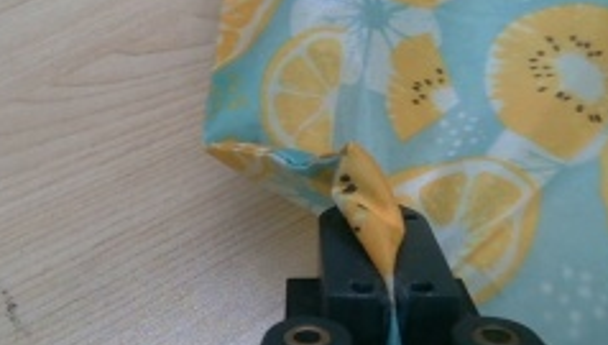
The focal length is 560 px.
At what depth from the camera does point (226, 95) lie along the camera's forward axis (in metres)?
0.144

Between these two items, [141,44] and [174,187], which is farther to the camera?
[141,44]

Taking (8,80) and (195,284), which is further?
(8,80)

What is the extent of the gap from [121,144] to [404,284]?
120mm

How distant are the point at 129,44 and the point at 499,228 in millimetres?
135

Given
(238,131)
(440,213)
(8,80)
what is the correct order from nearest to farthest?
(238,131)
(440,213)
(8,80)

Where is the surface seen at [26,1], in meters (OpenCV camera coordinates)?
(-0.098, -0.060, 0.202)

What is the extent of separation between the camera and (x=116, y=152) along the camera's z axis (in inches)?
6.82

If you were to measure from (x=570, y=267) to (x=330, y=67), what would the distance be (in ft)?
0.277

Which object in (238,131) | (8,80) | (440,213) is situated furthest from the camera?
(8,80)

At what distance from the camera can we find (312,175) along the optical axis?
0.385ft

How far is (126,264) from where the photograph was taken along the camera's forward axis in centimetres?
15.6

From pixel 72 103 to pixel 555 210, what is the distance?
6.03 inches

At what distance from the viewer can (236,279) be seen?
0.154 metres

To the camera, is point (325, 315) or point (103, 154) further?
point (103, 154)

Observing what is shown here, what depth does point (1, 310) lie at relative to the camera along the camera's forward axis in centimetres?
15.0

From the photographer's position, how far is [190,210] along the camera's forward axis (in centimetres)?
16.4

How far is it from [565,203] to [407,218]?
0.247 feet

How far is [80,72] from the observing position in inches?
7.37

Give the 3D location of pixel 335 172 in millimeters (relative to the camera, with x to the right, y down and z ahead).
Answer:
(6, 0, 112)

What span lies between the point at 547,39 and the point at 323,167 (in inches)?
4.47

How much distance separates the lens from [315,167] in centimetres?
11.6

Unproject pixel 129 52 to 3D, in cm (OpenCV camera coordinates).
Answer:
(-5.9, -4.0, 19.1)
